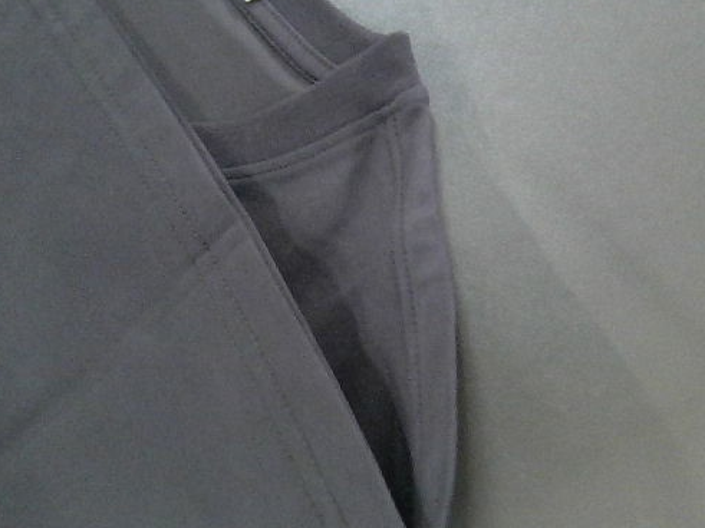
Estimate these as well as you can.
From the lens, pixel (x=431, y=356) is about 0.193m away.
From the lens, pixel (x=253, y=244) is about 0.209m away.
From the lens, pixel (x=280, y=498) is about 0.194m away.
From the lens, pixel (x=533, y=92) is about 0.203m away.
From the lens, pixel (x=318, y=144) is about 0.211m away.
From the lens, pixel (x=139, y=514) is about 0.210m away.
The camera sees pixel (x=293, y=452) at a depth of 0.194m.
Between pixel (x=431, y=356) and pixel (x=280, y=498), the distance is 0.061m.
